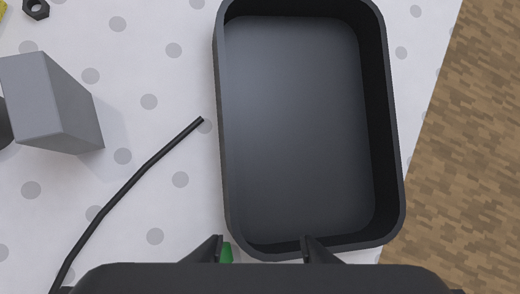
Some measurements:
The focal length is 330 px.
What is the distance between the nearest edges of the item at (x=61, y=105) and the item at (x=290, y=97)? 9.2 centimetres
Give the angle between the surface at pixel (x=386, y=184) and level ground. 90 degrees
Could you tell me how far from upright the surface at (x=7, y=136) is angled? 0 degrees
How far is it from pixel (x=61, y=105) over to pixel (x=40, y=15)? 12.7 centimetres
